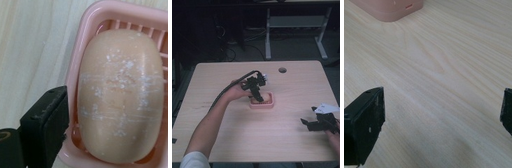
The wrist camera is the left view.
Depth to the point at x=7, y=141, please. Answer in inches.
Around 2.6 inches
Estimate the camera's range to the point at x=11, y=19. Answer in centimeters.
Around 17.1 centimeters
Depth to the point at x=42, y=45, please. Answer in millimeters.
Around 165 millimeters
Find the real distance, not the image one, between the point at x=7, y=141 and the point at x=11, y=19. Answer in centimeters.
Around 13.5 centimeters
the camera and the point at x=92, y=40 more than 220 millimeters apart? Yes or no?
No
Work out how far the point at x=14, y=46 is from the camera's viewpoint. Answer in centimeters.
Around 17.0 centimeters
